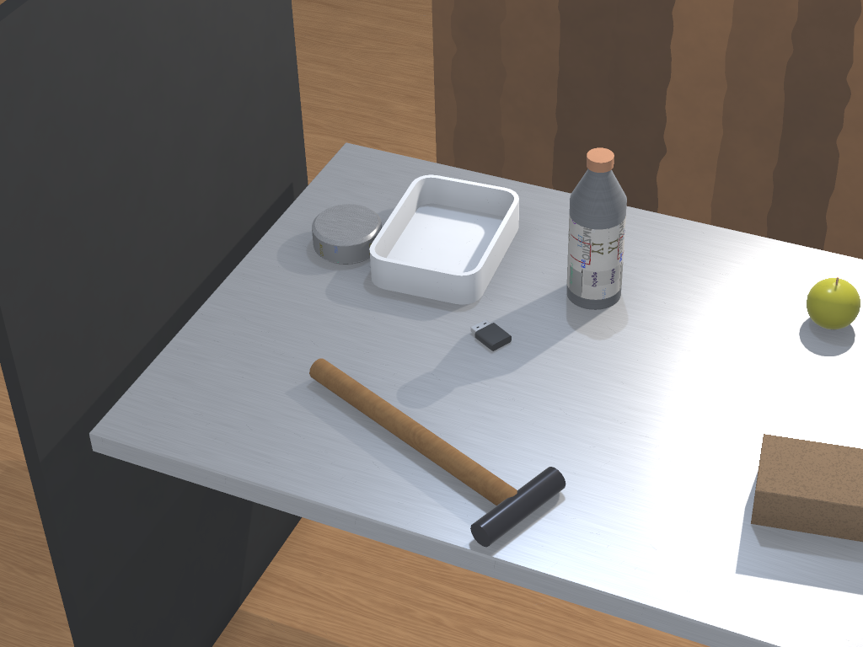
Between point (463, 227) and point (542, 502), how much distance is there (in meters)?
0.49

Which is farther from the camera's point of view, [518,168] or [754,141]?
[518,168]

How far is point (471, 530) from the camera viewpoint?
155.8 cm

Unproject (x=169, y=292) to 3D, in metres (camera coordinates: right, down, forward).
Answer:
(-0.318, -0.037, 1.932)

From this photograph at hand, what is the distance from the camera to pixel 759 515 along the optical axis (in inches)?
61.38

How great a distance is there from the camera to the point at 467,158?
2.46 m

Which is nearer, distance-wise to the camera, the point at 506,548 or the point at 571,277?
the point at 506,548

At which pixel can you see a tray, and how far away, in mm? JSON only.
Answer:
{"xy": [445, 239], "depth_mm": 1947}

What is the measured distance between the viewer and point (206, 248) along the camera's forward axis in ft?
6.53

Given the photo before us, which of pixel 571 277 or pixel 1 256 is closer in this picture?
pixel 1 256

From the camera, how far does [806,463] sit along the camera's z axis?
5.140ft

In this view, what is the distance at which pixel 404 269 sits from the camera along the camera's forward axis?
1847mm

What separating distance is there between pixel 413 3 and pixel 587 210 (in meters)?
2.15

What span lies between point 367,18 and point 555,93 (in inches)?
59.66

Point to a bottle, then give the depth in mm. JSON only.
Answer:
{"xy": [596, 235], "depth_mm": 1771}

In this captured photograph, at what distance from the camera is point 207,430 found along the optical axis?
169.6 cm

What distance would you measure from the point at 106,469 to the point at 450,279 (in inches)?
18.57

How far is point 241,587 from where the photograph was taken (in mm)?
2345

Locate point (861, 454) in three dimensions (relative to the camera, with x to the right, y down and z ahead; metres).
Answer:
(0.427, 0.130, 1.575)
